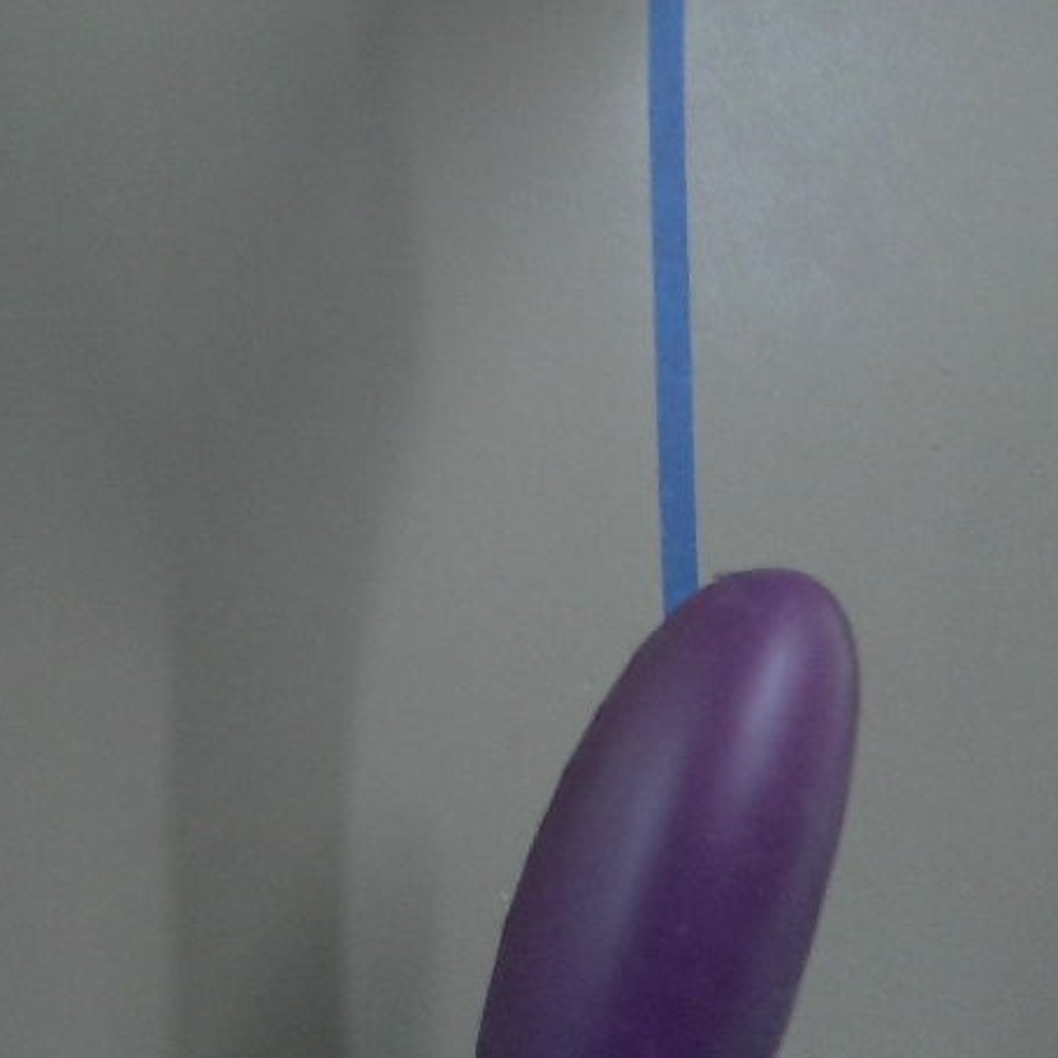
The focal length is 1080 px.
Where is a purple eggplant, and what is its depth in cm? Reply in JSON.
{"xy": [660, 924], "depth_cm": 12.4}
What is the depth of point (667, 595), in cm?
28.2
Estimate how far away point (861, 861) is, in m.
0.284
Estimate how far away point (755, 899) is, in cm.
12.4
